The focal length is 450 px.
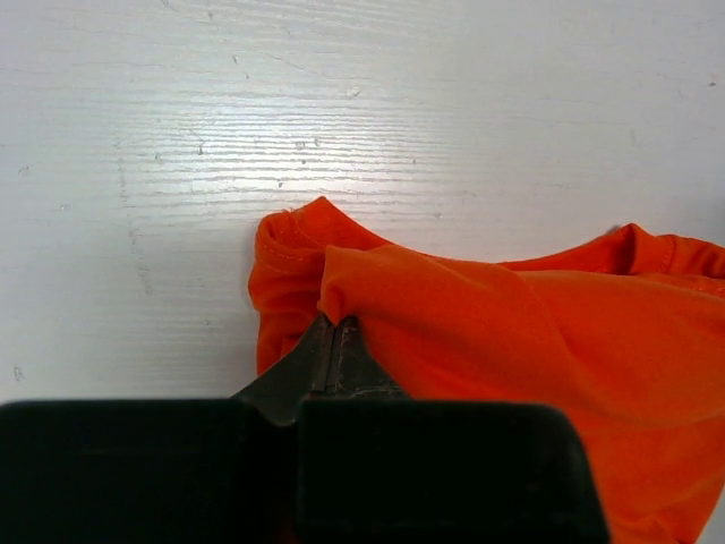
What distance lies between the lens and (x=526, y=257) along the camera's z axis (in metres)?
0.221

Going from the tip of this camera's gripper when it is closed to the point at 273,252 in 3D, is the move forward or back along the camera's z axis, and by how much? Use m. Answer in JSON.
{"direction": "forward", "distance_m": 0.032}

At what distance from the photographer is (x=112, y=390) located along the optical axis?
19.2 cm

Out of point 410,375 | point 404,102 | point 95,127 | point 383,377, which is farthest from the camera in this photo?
point 404,102

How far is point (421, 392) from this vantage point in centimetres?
15.3

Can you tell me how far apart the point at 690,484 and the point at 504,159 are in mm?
175

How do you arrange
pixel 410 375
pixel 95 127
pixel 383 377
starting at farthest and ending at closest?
pixel 95 127
pixel 410 375
pixel 383 377

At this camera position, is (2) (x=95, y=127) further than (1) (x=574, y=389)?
Yes

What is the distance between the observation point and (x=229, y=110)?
18.6 cm

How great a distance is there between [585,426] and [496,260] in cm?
8.4

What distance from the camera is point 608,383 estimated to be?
16.0 cm

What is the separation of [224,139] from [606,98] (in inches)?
7.27

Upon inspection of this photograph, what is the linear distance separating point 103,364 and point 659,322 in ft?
0.742

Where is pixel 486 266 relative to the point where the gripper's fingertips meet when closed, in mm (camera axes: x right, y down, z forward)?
(54, -20, 15)

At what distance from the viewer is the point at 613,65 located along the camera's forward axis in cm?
21.6

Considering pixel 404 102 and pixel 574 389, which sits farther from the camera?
pixel 404 102

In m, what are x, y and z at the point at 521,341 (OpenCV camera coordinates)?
(0.055, 0.021, 0.146)

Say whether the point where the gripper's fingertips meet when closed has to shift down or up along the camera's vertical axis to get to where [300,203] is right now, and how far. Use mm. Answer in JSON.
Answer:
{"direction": "up", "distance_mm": 49}

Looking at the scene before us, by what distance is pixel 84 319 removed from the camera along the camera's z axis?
186mm

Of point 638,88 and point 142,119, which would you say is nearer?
point 142,119

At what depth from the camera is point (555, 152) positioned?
0.710 ft

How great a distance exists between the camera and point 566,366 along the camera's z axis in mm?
150

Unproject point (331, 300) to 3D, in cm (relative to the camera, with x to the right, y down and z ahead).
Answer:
(-0.7, 0.8, 14.3)

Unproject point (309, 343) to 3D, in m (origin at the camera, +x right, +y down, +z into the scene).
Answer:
(-0.011, 0.017, 0.114)

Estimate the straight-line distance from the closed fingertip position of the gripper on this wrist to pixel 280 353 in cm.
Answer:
5.2

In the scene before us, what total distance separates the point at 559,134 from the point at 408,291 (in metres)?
0.132

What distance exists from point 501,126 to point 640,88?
0.078m
